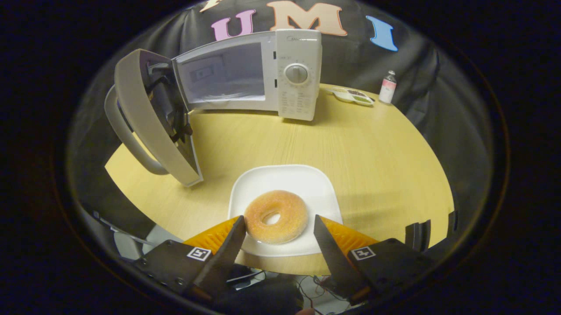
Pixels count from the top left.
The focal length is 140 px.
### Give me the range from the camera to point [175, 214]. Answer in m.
0.163 metres

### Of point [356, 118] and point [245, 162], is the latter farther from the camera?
no

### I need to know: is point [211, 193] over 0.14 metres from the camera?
yes

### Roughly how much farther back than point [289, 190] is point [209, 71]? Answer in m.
0.076 metres

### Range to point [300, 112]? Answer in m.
0.283 metres

